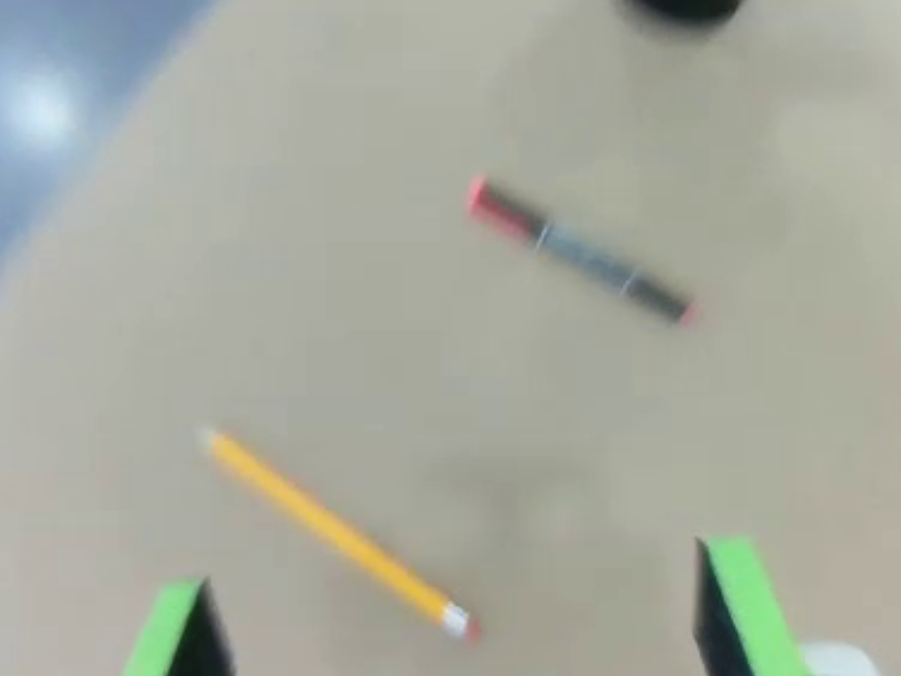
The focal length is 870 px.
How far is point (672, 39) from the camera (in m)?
0.48
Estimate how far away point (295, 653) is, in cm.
43.7
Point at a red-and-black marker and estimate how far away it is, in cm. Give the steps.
Location: (492, 204)
Endpoints: (471, 191), (689, 320)
Apparent size = √((689 − 471)² + (320 − 191)²) = 253 px
Actual size ≈ 13.6 cm
Depth = focal length × actual size / apparent size = 870 × 13.6 / 253 = 46.8 cm
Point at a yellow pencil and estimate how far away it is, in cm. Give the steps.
Location: (300, 504)
Endpoints: (204, 435), (477, 637)
Apparent size = √((477 − 204)² + (637 − 435)²) = 340 px
Actual size ≈ 18.4 cm
Depth = focal length × actual size / apparent size = 870 × 18.4 / 340 = 47.1 cm
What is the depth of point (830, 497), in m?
0.41
